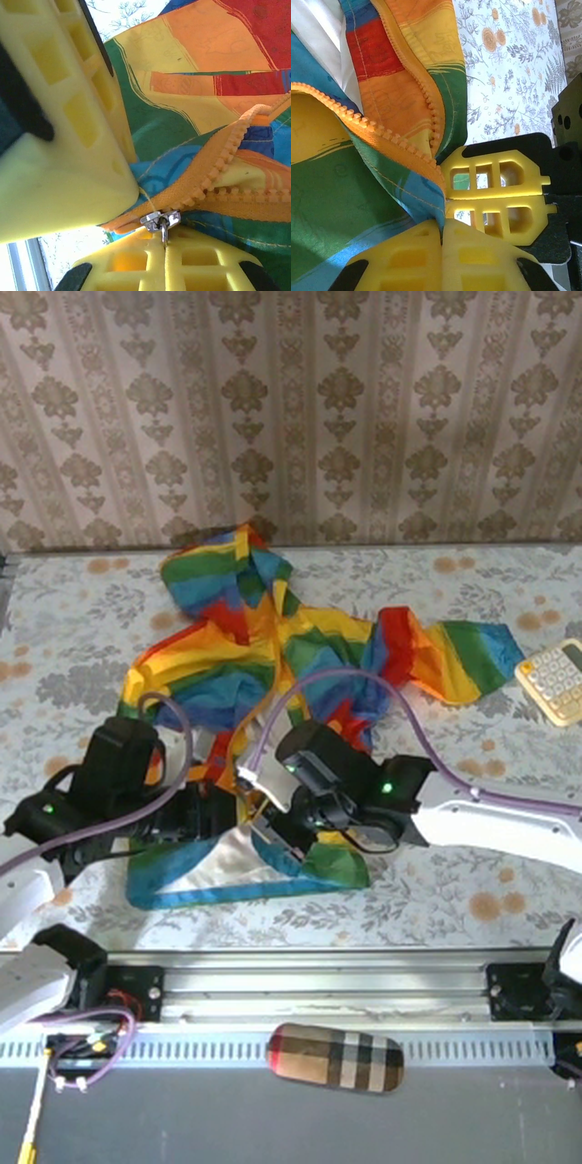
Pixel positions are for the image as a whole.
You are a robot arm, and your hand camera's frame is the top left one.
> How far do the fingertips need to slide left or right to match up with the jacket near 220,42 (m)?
Approximately 0.056m to the right.
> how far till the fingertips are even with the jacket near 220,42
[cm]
17.3cm in the pointing direction.
